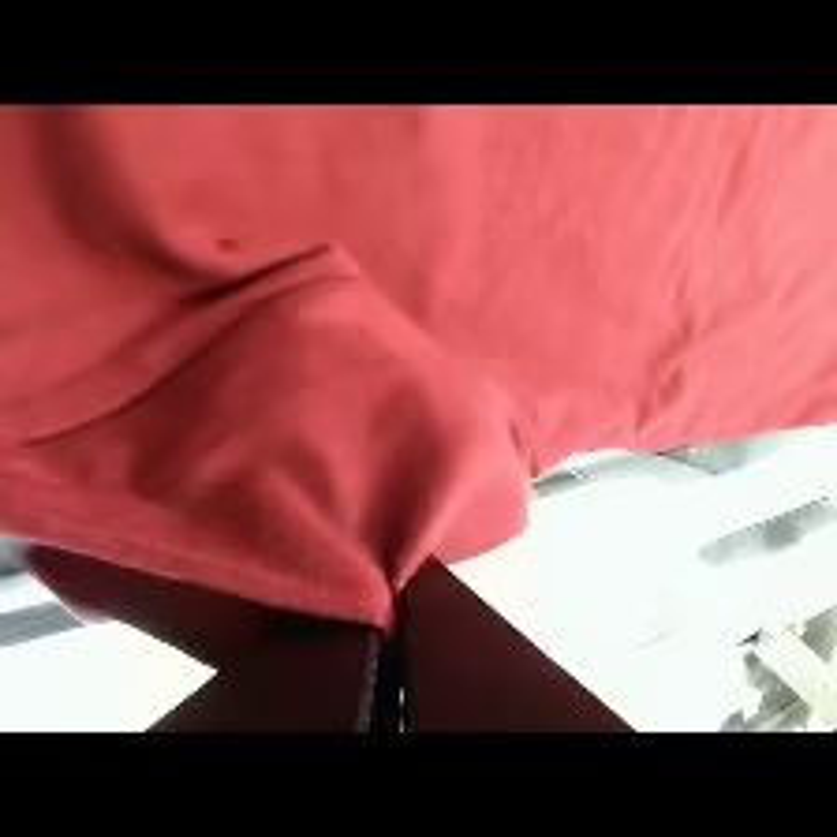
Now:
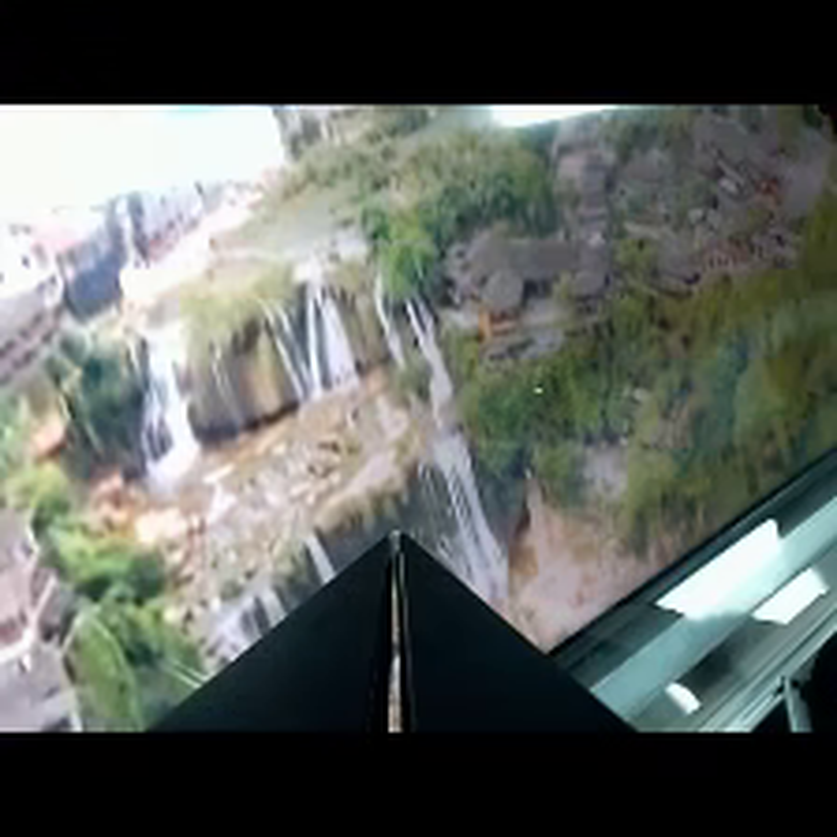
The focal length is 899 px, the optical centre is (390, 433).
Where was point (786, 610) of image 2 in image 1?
out of view
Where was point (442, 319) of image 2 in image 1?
out of view
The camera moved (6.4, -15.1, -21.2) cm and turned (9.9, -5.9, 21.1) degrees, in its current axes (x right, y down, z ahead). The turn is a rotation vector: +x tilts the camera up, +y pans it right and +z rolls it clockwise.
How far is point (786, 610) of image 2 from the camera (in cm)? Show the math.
Same point in image 1: out of view, so can't triangulate
Estimated depth ≈ 76.7 cm
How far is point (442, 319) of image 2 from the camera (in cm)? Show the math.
Same point in image 1: out of view, so can't triangulate
Estimated depth ≈ 52.8 cm
